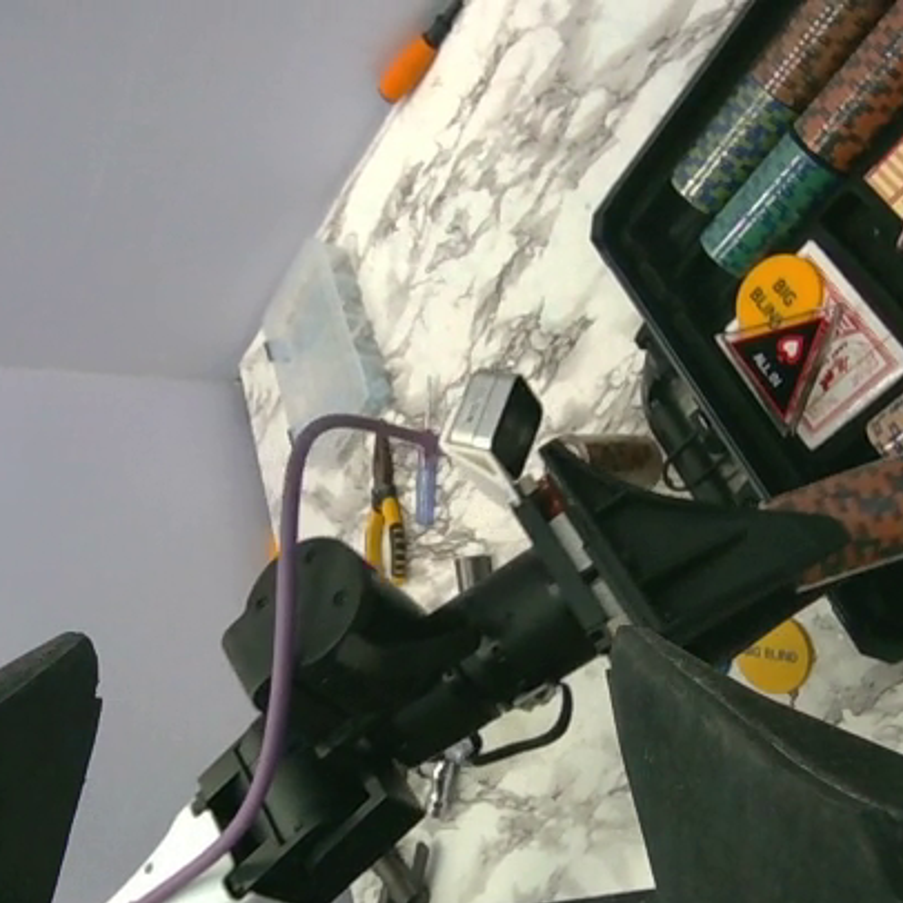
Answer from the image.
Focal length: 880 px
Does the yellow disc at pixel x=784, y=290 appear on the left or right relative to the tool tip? right
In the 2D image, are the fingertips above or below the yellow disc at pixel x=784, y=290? below
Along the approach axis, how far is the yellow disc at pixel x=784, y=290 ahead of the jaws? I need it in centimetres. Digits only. 31.6
